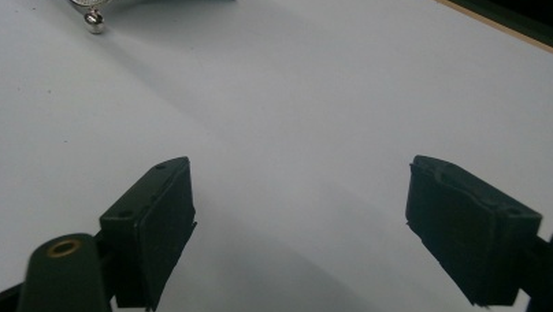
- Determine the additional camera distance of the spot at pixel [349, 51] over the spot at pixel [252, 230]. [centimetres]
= 11.5
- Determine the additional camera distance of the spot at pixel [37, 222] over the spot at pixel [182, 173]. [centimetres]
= 2.3
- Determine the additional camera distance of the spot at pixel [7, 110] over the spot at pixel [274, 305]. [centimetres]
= 2.5
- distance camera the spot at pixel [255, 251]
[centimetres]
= 12.3
